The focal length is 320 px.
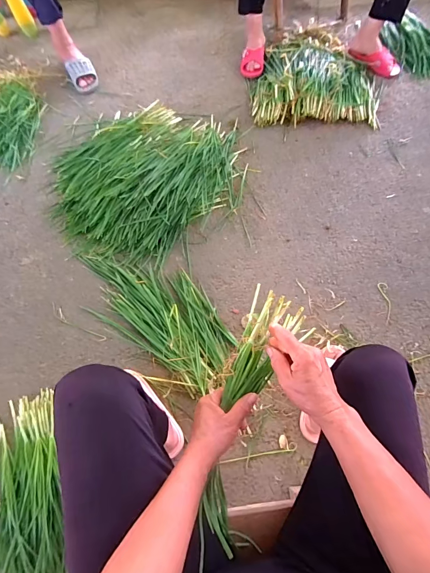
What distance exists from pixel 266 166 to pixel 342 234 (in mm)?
362

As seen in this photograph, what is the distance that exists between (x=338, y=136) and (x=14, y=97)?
123.0 centimetres

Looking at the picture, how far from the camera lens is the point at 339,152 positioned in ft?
3.751

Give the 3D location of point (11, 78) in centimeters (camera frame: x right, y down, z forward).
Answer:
(-79.2, -81.1, 122.8)

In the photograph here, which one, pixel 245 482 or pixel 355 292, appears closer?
pixel 245 482

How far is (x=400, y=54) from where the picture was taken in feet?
4.428

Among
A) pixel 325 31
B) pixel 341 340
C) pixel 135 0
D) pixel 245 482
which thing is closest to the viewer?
pixel 245 482

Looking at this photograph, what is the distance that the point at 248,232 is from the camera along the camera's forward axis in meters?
1.009

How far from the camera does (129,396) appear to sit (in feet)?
1.405

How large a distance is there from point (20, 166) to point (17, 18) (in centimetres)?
86.4

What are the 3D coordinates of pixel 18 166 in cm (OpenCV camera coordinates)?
(-68.9, -42.1, 110.8)

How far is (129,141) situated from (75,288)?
1.716 ft

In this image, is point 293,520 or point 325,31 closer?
point 293,520

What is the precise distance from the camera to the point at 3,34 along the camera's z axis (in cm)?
146.4

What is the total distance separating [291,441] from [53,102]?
146.3 centimetres

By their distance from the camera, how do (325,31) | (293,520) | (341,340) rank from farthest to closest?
(325,31), (341,340), (293,520)

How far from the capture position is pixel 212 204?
1.026m

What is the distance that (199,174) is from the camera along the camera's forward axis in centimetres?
101.6

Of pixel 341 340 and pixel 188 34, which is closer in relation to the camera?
pixel 341 340

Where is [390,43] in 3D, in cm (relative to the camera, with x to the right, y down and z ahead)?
(76.6, -105.9, 137.2)

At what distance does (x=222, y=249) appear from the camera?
98.2 centimetres

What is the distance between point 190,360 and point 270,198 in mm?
602

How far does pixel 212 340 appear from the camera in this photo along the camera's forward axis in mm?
841
